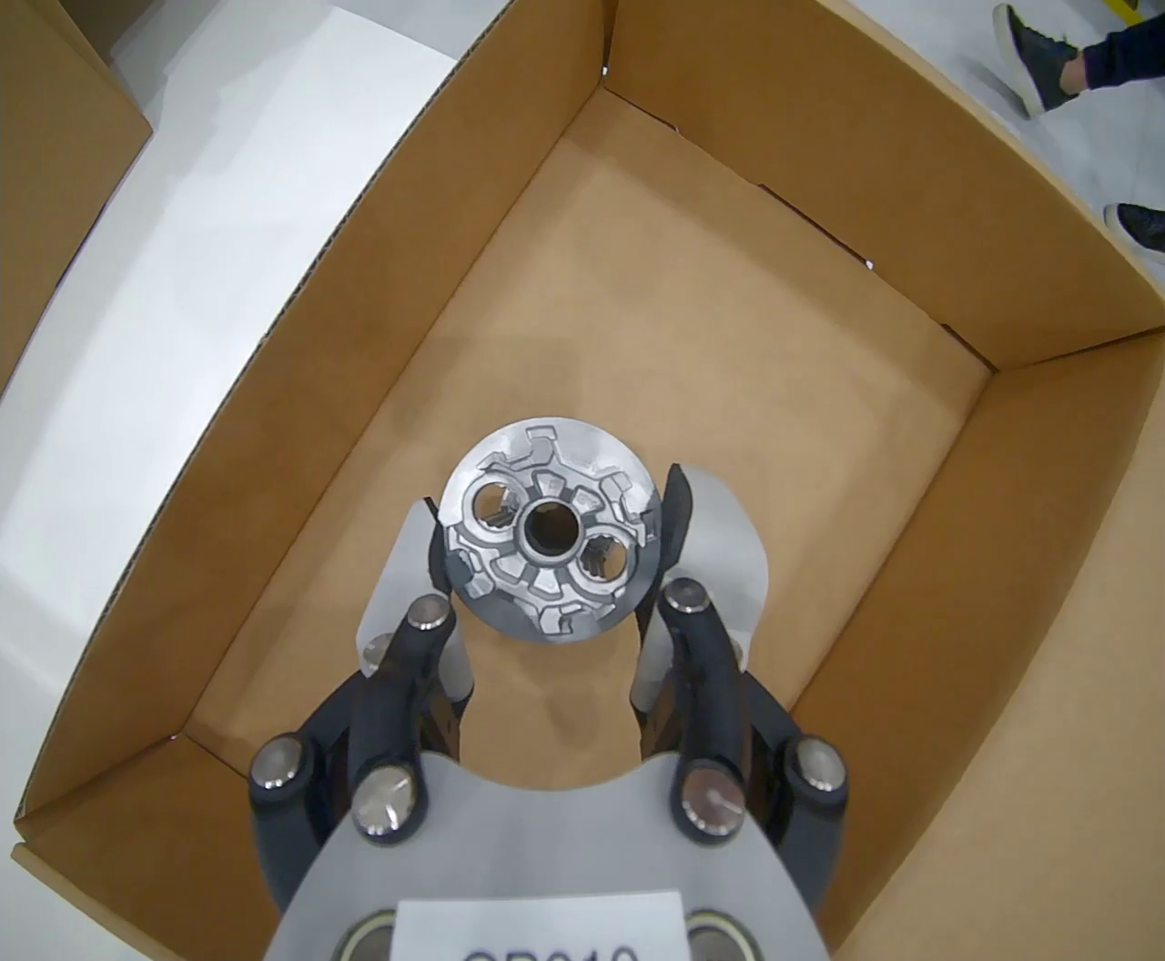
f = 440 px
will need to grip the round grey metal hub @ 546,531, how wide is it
5.2 centimeters
